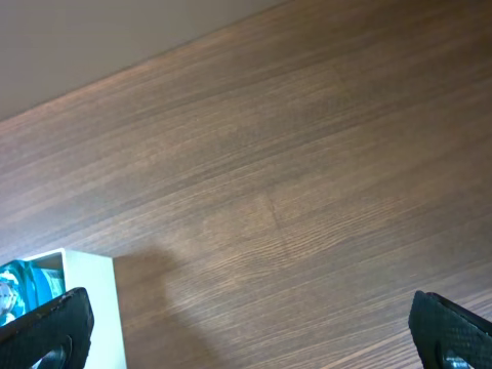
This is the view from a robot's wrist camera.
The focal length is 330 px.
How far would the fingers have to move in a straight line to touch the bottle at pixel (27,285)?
The fingertips are 12.3 inches from the bottle at pixel (27,285).
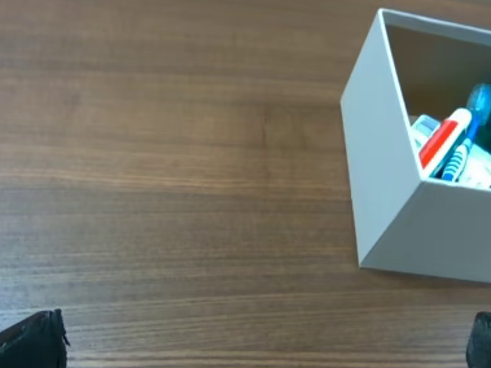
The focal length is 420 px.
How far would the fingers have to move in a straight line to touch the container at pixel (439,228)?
The fingertips are 7.7 inches from the container at pixel (439,228).
